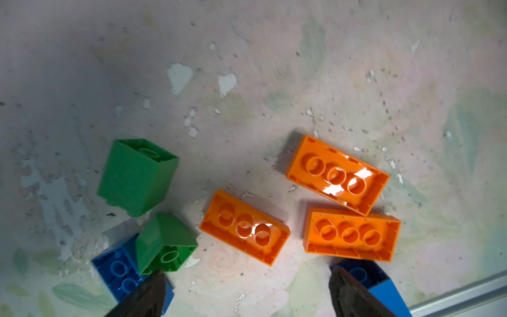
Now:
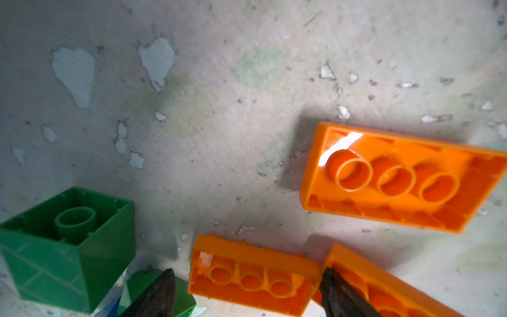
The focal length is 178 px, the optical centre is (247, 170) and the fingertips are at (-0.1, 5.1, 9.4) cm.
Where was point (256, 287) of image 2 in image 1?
[246, 235]
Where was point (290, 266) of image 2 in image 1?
[271, 222]
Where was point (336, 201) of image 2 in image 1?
[305, 183]
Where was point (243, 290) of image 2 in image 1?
[236, 236]
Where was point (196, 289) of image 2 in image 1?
[205, 228]
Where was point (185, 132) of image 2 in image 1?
[228, 123]
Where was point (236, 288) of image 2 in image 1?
[232, 234]
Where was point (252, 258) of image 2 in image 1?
[248, 211]
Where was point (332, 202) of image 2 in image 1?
[303, 182]
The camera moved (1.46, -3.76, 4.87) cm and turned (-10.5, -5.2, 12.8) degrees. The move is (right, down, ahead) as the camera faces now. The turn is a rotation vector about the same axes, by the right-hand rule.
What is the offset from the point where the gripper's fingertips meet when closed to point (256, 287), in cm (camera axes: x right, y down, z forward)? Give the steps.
In image 1: (246, 235)
Lens distortion: small
Corrected for the turn = (246, 235) rotated by (10.5, 5.2, -12.8) degrees = (272, 197)
Parallax in y = 197 − 287 = -90 px
Pixels from centre = 197 − 170 = 27 px
Depth = (focal length × move down − pixels from centre × move ahead) / parallax = (178 × (-3.76) − 27 × 4.87) / (-90) = (-669.28 − 131.49) / (-90) = -800.77 / (-90) = 8.9 cm
Right of the camera ≈ 0.5 cm
Down from the camera ≈ 5.5 cm
Offset = (right, down, depth) − fingertips = (0.5, 5.5, 8.9) − (-0.1, 5.1, 9.4) = (0.6, 0.4, -0.5) cm
Would the fingertips close on that exact spot? yes
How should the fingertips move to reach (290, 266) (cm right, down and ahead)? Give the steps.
In image 1: (271, 222)
Lens distortion: small
Corrected for the turn = (271, 222) rotated by (10.5, 5.2, -12.8) degrees = (294, 181)
Parallax in y = 181 − 266 = -85 px
Pixels from centre = 181 − 170 = 11 px
Depth = (focal length × move down − pixels from centre × move ahead) / parallax = (178 × (-3.76) − 11 × 4.87) / (-85) = (-669.28 − 53.57) / (-85) = -722.85 / (-85) = 8.5 cm
Right of the camera ≈ 2.0 cm
Down from the camera ≈ 4.3 cm
Offset = (right, down, depth) − fingertips = (2.0, 4.3, 8.5) − (-0.1, 5.1, 9.4) = (2.1, -0.8, -0.9) cm
Would the fingertips close on that exact spot? maybe
